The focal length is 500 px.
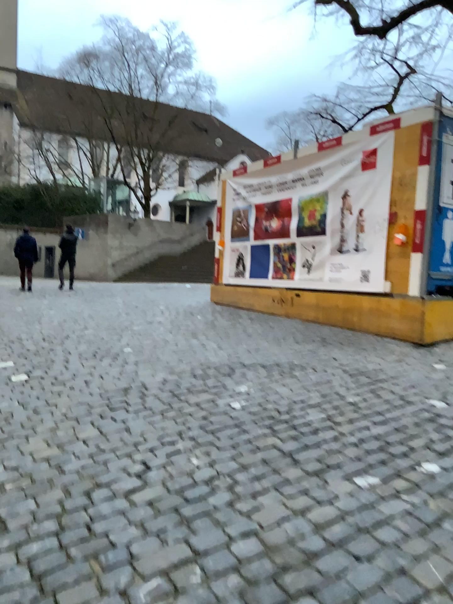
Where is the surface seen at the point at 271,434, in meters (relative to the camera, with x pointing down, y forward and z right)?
(0.88, 3.16, 0.29)

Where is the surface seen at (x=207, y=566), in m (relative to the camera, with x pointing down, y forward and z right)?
(1.04, 1.91, -0.07)

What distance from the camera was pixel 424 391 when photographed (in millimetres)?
3955

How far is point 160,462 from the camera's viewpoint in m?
2.76

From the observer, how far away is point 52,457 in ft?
9.22

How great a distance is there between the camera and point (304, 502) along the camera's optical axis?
7.73 ft

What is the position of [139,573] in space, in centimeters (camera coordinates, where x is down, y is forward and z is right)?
(104, 187, -32)

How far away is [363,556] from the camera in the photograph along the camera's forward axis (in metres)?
1.97

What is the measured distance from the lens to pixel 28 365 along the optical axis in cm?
459

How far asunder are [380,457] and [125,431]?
5.11 feet

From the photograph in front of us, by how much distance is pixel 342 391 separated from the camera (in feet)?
13.0

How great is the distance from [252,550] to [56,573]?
76 cm

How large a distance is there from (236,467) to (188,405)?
3.29 feet

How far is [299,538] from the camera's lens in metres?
2.09

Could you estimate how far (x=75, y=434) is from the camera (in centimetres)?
313

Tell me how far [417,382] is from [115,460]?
2.65m
